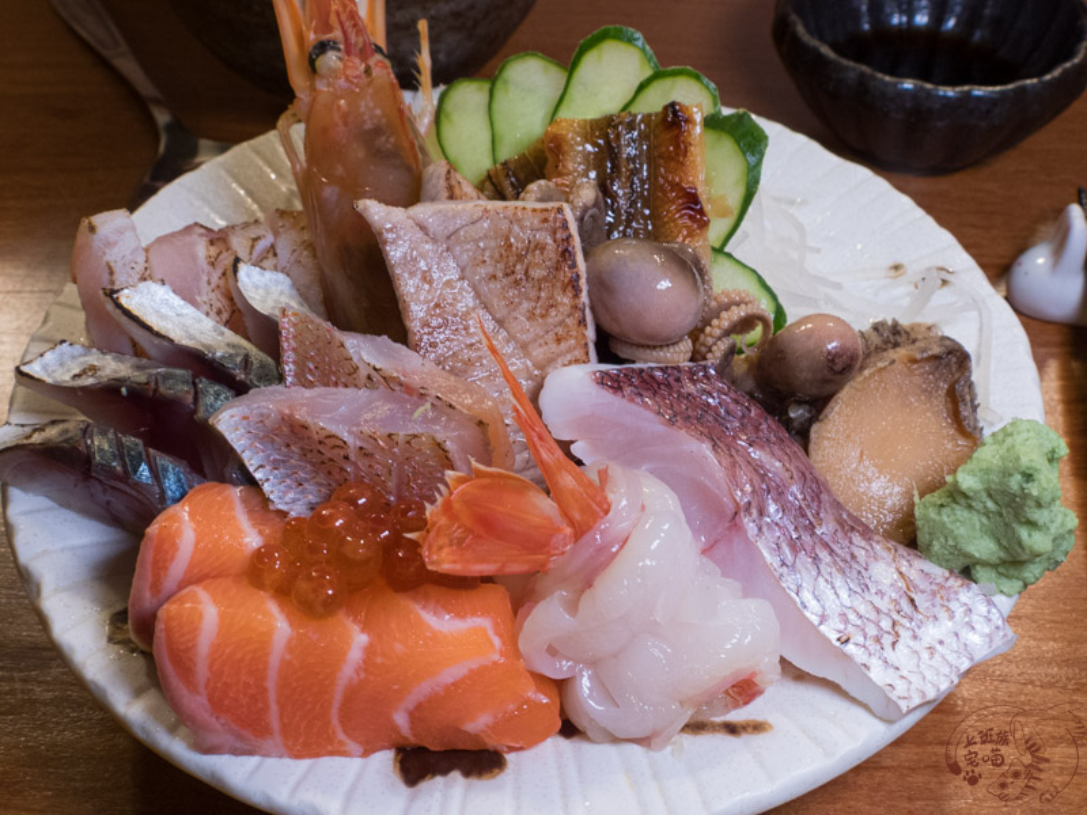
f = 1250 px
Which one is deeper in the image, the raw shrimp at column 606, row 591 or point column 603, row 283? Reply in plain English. I think point column 603, row 283.
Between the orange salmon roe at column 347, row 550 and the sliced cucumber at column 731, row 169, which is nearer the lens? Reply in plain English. It looks like the orange salmon roe is nearer.
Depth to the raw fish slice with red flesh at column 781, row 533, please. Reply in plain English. Approximately 21.3 centimeters.
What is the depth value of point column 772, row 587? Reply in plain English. Somewhere near 21.1 centimeters.
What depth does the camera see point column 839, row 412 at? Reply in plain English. I'd estimate 24.5 centimeters.
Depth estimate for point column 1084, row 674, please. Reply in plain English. Maybe 25.2 centimeters.
